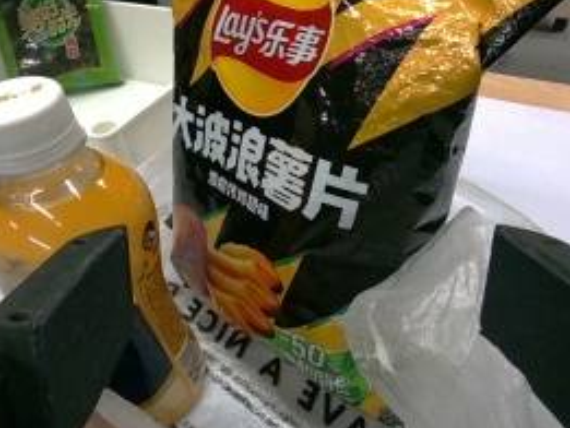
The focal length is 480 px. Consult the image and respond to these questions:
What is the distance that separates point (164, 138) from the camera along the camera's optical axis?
0.33 metres

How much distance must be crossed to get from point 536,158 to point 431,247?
24.3cm

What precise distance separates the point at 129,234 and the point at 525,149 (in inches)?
12.89

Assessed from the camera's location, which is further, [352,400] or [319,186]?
[352,400]

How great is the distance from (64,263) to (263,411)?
17.8 centimetres

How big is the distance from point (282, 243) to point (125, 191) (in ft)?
0.20

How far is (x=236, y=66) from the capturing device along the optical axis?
0.18 metres

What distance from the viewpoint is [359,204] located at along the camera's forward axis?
0.529 feet

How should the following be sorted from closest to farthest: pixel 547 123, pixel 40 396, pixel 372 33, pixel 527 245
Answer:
pixel 40 396 → pixel 527 245 → pixel 372 33 → pixel 547 123

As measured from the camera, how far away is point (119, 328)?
91 mm

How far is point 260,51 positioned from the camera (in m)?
0.17

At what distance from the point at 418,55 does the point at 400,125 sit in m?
0.02

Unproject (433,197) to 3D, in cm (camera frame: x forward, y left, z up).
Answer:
(16.3, -5.0, 0.6)

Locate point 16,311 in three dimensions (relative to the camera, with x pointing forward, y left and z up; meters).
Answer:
(0.065, 0.038, -0.014)

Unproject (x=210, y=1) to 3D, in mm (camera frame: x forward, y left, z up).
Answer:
(190, 30, 85)

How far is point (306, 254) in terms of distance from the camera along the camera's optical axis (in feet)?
0.58

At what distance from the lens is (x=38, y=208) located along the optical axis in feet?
0.47

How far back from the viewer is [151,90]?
0.48 metres

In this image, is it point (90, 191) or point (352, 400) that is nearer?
point (90, 191)

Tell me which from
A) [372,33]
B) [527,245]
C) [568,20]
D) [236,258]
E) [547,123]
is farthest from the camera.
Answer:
[568,20]

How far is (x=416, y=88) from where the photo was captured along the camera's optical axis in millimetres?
142

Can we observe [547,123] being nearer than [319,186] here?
No

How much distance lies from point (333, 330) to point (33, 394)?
135 millimetres
